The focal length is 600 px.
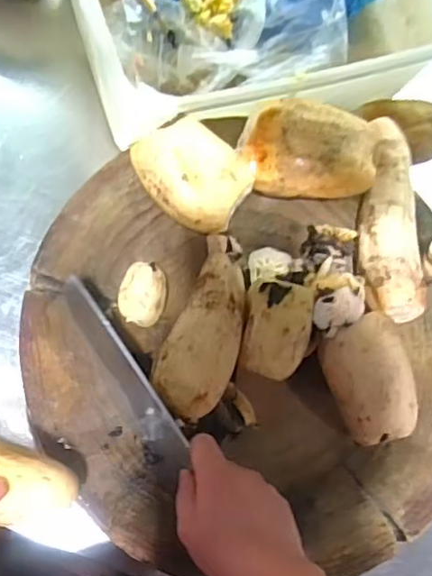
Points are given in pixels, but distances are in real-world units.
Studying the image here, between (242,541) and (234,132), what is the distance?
0.40m

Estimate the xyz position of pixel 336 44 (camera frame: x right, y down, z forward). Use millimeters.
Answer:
(119, -244, 740)

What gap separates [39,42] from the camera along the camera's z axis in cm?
78.8

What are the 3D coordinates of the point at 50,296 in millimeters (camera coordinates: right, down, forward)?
(-155, 9, 557)

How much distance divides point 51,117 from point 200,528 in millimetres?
477

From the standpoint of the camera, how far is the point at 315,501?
0.58 m

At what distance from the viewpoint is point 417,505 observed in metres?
0.60

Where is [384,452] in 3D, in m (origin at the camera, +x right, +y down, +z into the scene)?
(0.165, 0.167, 0.608)

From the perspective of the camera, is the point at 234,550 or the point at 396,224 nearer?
the point at 234,550

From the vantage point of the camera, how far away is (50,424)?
516 millimetres

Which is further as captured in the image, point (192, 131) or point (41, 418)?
point (192, 131)

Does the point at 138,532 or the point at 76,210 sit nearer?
the point at 138,532

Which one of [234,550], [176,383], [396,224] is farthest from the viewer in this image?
[396,224]

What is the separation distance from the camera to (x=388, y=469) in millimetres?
605

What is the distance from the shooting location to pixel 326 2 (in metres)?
0.72

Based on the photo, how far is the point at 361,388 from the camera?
22.19 inches

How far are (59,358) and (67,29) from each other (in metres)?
0.44

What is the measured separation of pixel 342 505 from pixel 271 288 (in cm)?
22.3

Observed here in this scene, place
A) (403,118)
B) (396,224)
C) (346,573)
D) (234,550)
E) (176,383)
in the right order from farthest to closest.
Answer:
(403,118) → (396,224) → (346,573) → (176,383) → (234,550)

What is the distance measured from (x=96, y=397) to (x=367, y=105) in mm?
459

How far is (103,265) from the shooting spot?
58.1cm

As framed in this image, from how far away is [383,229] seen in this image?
62.8 cm

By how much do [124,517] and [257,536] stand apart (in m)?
0.14
